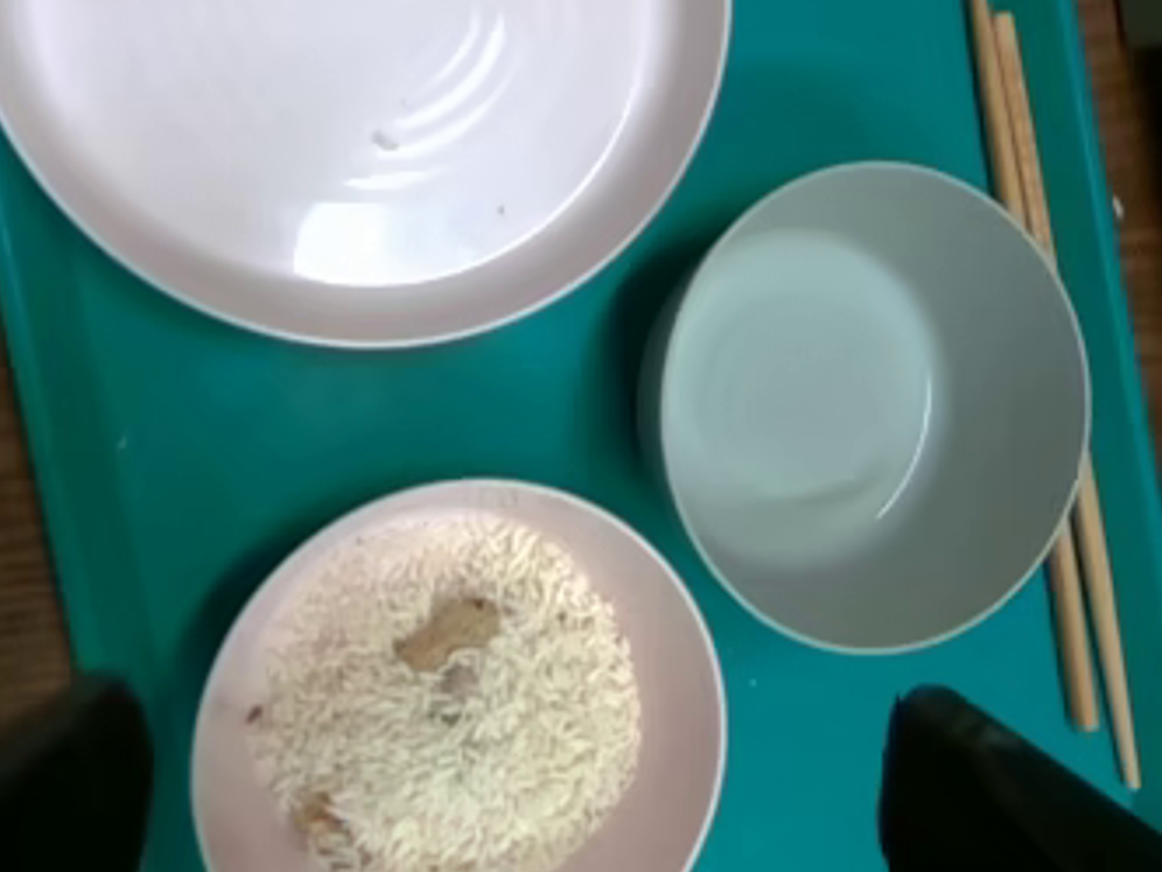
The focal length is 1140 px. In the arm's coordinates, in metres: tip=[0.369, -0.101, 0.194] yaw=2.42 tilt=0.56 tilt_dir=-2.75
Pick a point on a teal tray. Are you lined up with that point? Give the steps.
Teal tray: at (218, 436)
Spot straight below the gripper: (307, 494)
Offset right in the image: about -0.022 m
Offset up in the image: about 0.014 m
Image right, in the arm's axes = (cos(yaw), sin(yaw)) = (cos(2.42), sin(2.42)) = (-0.751, 0.661)
Image up, in the arm's axes = (-sin(yaw), cos(yaw)) = (-0.661, -0.751)
Move = offset right * image right + offset up * image up = -0.022 * (-0.751, 0.661) + 0.014 * (-0.661, -0.751) = (0.007, -0.025) m
Target = tip + move = (0.369, -0.101) + (0.007, -0.025) = (0.376, -0.126) m
Distance to move = sqrt(0.007^2 + (-0.025)^2) = 0.026 m
Lined up (within 0.02 m)? 0.026 >= 0.02, so no
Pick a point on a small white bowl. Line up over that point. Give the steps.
Small white bowl: at (862, 376)
Spot straight below the gripper: (307, 494)
Offset right in the image: about 0.154 m
Offset up in the image: about 0.031 m
Image right, in the arm's axes = (cos(yaw), sin(yaw)) = (cos(2.42), sin(2.42)) = (-0.751, 0.661)
Image up, in the arm's axes = (-sin(yaw), cos(yaw)) = (-0.661, -0.751)
Move = offset right * image right + offset up * image up = 0.154 * (-0.751, 0.661) + 0.031 * (-0.661, -0.751) = (-0.136, 0.079) m
Target = tip + move = (0.369, -0.101) + (-0.136, 0.079) = (0.233, -0.022) m
Distance to move = sqrt((-0.136)^2 + 0.079^2) = 0.157 m
Lined up to begin with (within 0.02 m)? 0.157 >= 0.02, so no
